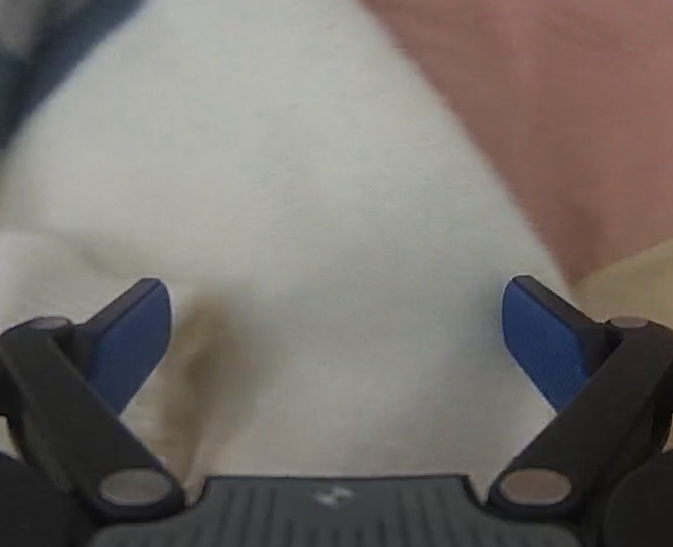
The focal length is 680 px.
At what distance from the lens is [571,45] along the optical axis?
19.2 cm

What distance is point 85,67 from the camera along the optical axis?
0.731ft

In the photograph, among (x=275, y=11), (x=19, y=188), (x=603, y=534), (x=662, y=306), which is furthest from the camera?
(x=19, y=188)

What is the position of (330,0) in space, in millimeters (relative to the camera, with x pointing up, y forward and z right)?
(77, 182, -2)

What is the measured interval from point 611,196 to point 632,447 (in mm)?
120

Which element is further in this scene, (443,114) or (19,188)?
(19,188)

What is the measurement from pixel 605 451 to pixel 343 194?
118mm

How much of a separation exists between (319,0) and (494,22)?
0.188ft

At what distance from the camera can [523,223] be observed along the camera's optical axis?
163 mm

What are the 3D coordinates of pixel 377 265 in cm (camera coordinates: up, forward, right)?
(0.2, 17.0, 1.0)

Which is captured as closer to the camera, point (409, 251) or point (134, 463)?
point (134, 463)

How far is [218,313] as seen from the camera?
183 mm

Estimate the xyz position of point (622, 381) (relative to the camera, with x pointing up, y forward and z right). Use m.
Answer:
(-0.015, 0.080, 0.035)

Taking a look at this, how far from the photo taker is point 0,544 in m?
0.051

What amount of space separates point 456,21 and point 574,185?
0.215 feet

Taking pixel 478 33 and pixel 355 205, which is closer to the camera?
pixel 355 205

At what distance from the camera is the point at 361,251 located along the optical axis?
0.561 feet

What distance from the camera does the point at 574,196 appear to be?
0.179m

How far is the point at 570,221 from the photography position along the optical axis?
17.8 cm

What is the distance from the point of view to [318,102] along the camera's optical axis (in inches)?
7.08

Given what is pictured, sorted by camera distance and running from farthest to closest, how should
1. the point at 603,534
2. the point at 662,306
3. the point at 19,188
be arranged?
1. the point at 19,188
2. the point at 662,306
3. the point at 603,534

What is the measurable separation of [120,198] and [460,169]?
0.106 metres
